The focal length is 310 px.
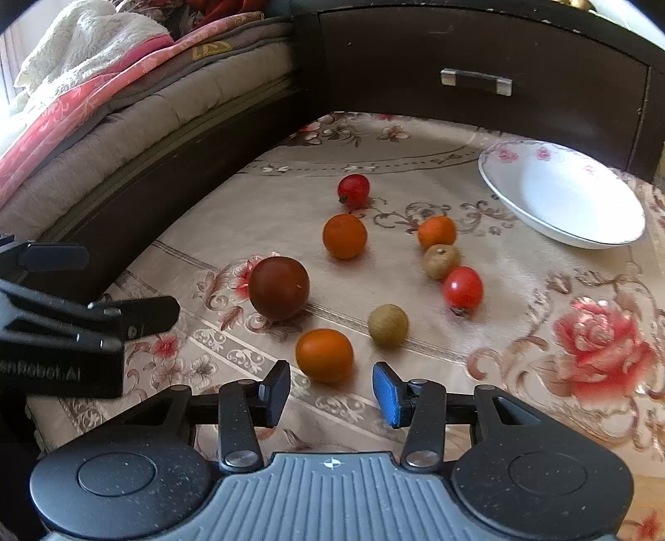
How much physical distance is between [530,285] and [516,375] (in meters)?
0.077

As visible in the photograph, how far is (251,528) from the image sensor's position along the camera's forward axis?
3.8cm

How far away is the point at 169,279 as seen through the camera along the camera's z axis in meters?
0.259

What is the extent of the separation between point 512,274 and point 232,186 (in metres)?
0.317

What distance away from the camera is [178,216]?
13.41 inches

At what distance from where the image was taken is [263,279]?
0.644 feet

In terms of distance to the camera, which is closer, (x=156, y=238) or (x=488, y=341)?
(x=488, y=341)

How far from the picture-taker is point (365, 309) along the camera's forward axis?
0.213 metres

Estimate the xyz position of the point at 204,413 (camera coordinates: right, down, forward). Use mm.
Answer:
(-40, 37, 83)

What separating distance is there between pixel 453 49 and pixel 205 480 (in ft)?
1.477

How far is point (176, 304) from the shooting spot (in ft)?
0.451

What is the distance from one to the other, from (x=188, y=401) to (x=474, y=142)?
406 millimetres

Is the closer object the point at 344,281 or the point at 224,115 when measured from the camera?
the point at 344,281

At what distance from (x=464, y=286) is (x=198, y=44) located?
43.6 centimetres

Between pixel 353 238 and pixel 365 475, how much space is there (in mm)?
195

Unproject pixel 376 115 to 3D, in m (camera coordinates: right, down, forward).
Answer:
(0.063, -0.264, 0.402)

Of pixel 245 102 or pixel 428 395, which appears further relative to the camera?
pixel 245 102

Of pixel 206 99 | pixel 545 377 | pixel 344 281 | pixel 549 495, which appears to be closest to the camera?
pixel 549 495

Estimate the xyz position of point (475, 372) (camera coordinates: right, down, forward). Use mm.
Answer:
(86, 48, 168)

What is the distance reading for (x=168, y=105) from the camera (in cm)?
27.2

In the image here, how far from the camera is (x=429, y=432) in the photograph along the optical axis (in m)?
0.067

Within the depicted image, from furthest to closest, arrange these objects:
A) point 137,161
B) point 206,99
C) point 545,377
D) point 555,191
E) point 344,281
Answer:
point 206,99
point 137,161
point 555,191
point 344,281
point 545,377

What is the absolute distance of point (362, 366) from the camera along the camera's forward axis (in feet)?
0.609
